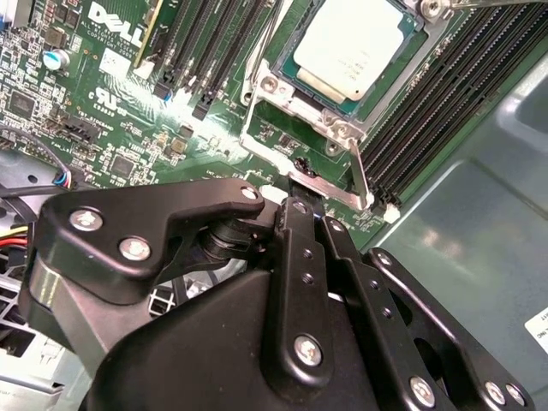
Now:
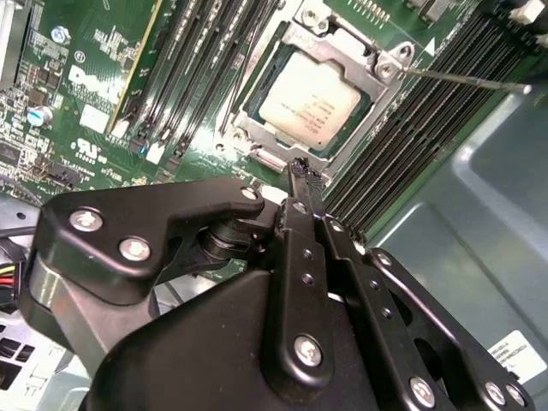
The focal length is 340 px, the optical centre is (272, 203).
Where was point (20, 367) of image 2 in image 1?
[33, 335]
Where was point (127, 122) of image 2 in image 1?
[152, 64]
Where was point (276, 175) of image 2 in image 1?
[307, 130]
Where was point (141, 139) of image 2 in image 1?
[167, 82]
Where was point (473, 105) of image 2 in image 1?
[523, 50]
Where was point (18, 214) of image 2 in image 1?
[29, 177]
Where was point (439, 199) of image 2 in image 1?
[483, 155]
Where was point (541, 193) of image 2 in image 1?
out of view
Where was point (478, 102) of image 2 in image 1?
[526, 48]
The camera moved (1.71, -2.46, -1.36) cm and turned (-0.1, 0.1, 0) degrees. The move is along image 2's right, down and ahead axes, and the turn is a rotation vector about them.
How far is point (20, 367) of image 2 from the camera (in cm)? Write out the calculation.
Same point in image 1: (33, 335)
Lens distortion: small
Without the rotation = (33, 335) rotated by (0.1, -0.1, 0) degrees = (32, 334)
Disparity in y = 334 - 367 = -33 px
Pixels from centre = 334 - 203 = 131 px
Depth = (focal length × move down - pixels from centre × move ahead) / disparity = (340 × (-2.46) - 131 × (-1.36)) / (-33) = (-836.4 - (-178.16)) / (-33) = -658.24 / (-33) = 19.9 cm
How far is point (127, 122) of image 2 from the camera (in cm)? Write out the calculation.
Same point in image 1: (152, 64)
Lens distortion: small
Without the rotation = (152, 64) rotated by (0.1, -0.1, 0) degrees = (151, 63)
Disparity in y = 63 - 122 = -59 px
Pixels from centre = 63 - 203 = -140 px
Depth = (focal length × move down - pixels from centre × move ahead) / disparity = (340 × (-2.46) - (-140) × (-1.36)) / (-59) = (-836.4 - 190.4) / (-59) = -1026.8 / (-59) = 17.4 cm
